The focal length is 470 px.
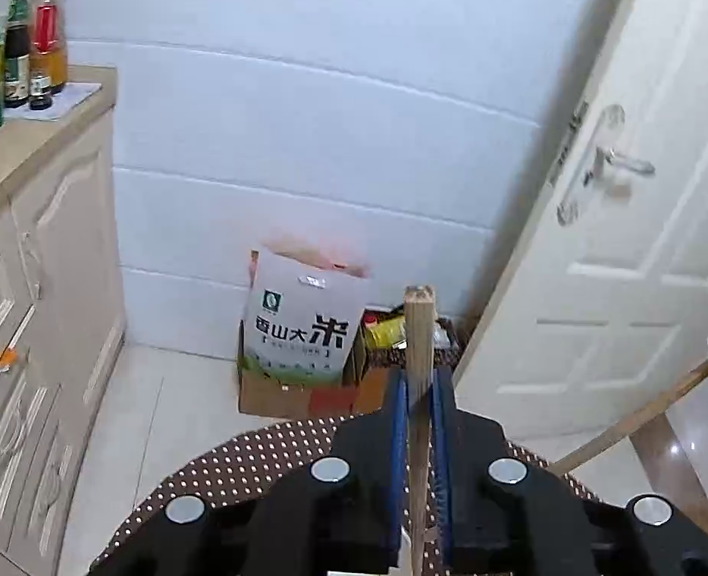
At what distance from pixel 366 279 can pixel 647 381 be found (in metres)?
0.956

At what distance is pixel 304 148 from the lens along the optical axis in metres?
0.906

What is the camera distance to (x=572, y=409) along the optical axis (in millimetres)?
1216

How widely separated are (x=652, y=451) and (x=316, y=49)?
158.4cm

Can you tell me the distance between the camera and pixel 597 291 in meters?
0.911

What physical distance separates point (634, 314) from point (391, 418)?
1.117 m

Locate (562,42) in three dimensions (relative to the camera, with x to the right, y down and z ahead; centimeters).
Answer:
(40.5, -48.9, 76.4)

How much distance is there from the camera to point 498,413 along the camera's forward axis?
3.806 feet

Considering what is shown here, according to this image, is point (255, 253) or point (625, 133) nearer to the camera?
point (625, 133)

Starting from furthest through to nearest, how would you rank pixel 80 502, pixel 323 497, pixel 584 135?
pixel 80 502 > pixel 584 135 > pixel 323 497

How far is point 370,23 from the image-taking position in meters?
0.752

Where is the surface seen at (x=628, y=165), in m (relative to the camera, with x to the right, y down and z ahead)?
(0.459, -0.205, 0.667)

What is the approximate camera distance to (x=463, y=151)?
0.920 m

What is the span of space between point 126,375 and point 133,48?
32.69 inches

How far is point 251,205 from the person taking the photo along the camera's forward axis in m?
0.983

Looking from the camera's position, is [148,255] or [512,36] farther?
[148,255]

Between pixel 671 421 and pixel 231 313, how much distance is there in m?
1.563

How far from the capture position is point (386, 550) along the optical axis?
0.213 ft

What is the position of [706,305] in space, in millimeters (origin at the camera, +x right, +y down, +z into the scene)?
(947, 62, 997)

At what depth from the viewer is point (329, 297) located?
95.7cm

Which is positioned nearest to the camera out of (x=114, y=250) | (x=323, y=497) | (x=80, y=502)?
(x=323, y=497)

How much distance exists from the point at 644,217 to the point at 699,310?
0.463 metres
